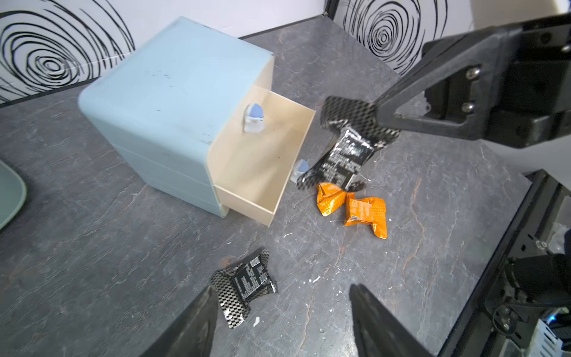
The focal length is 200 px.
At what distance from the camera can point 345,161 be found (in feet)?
0.551

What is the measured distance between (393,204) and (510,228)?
0.242 meters

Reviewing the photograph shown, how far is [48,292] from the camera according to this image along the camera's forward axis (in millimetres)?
245

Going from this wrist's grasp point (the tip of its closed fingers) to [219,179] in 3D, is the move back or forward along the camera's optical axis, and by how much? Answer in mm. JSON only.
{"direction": "forward", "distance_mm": 132}

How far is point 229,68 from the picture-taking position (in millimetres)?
227

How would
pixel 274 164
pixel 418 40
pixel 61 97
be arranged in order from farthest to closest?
pixel 418 40 > pixel 61 97 > pixel 274 164

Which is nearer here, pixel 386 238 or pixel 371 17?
pixel 386 238

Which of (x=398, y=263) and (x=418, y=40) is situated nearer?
(x=398, y=263)

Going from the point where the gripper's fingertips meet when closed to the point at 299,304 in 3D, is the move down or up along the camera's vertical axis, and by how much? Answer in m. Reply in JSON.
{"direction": "down", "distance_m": 0.113}

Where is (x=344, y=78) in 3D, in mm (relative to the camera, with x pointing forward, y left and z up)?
(526, -162, 252)

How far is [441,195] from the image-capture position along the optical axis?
40.3cm

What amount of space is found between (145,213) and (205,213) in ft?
0.284

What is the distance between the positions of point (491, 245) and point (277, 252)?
1.303 ft

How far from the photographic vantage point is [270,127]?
337mm

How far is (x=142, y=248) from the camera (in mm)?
281

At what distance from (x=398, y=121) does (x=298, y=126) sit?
196 millimetres

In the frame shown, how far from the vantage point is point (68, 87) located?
39.2 cm

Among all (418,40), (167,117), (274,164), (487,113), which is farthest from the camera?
(418,40)

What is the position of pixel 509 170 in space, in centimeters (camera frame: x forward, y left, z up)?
(46.4, -52.7, 2.2)

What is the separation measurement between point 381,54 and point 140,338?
84.5 centimetres

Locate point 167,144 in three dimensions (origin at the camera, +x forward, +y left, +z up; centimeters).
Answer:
(17.6, 10.2, 2.9)

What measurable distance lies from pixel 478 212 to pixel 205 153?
1.688 ft

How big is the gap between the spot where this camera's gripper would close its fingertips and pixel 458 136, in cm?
16.5

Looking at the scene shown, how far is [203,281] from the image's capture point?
0.903ft

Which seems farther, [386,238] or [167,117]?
[386,238]

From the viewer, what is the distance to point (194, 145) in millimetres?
175

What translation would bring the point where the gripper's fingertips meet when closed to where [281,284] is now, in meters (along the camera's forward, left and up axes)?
(0.193, 0.003, -0.091)
